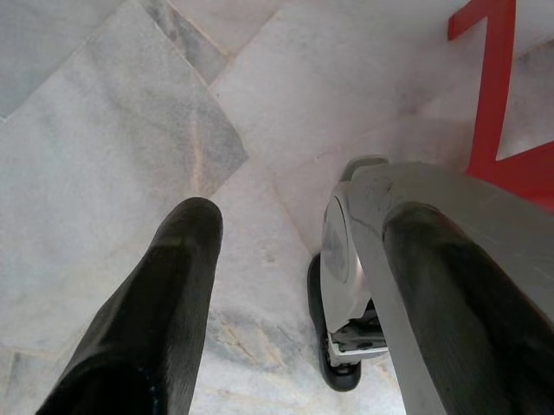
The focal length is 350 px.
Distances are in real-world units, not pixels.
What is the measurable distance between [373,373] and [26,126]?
0.69 m

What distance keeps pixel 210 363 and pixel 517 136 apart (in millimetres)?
593

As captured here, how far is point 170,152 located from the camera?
559 mm

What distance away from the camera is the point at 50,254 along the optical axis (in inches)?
22.17

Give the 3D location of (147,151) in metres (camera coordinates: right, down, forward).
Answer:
(-0.209, -0.087, 0.561)

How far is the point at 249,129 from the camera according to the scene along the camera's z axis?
553 mm

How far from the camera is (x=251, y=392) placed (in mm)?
541

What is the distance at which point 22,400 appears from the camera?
1.825 ft

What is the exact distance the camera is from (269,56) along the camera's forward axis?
1.816 feet

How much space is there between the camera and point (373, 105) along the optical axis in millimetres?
545

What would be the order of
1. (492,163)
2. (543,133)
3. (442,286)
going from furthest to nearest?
(543,133), (492,163), (442,286)

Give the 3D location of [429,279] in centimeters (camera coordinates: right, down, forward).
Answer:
(3.3, 1.6, 7.6)

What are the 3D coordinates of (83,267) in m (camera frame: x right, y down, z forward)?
(-0.312, 0.099, 0.560)

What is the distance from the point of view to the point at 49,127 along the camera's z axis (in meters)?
0.57

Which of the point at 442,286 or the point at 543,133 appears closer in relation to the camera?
the point at 442,286

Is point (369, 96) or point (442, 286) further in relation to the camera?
point (369, 96)

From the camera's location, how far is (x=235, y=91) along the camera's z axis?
555 mm

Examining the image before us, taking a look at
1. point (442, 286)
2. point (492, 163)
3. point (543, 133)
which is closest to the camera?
point (442, 286)

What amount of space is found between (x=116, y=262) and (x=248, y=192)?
239mm

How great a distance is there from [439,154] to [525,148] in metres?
0.13

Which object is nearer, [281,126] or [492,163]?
[492,163]

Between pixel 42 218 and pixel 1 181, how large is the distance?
3.68 inches

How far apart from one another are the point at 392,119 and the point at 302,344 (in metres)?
0.38
